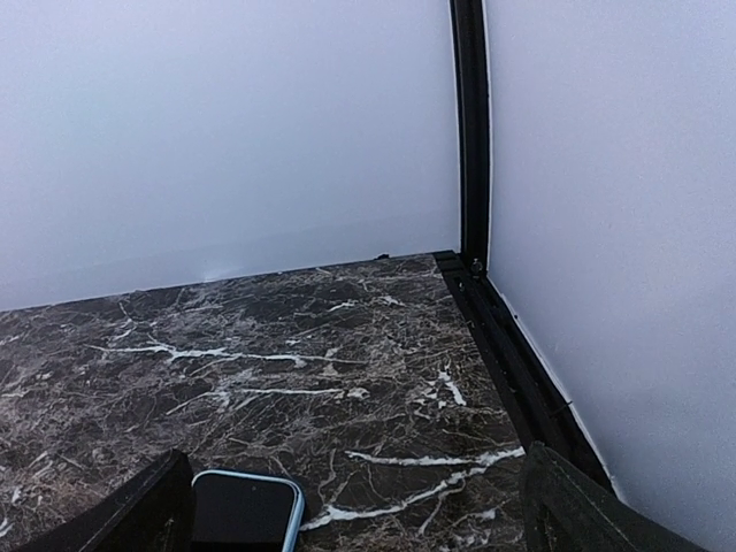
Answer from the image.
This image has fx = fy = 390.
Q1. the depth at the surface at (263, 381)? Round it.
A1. 12 in.

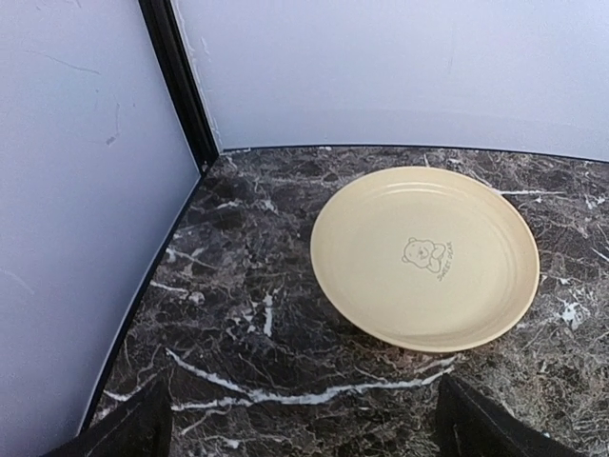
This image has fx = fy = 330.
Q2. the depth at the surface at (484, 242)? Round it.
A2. 10 in.

